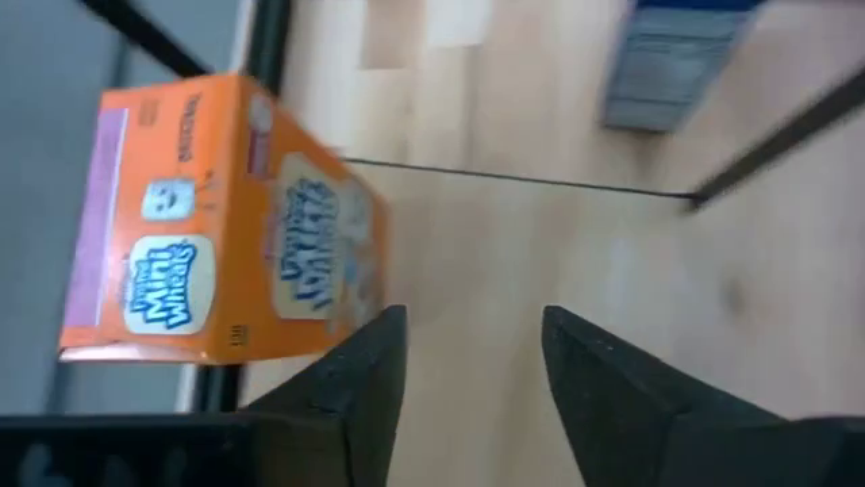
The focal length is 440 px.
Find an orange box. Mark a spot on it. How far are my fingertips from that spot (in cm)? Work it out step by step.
Where the fingertips would meet: at (476, 324), depth: about 11.0 cm
Orange box: at (233, 248), depth: about 10.4 cm
Ahead = object depth - fingertip depth = 10.4 - 11.0 = -0.6 cm
Right of the fingertips: about -5.8 cm
Down from the fingertips: about -1.9 cm
Straight-line distance = sqrt(ahead^2 + right^2 + down^2) = sqrt((-0.6)^2 + (-5.8)^2 + (-1.9)^2) = 6.1 cm
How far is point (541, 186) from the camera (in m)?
0.210
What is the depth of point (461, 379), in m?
0.203
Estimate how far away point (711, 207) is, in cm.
23.7
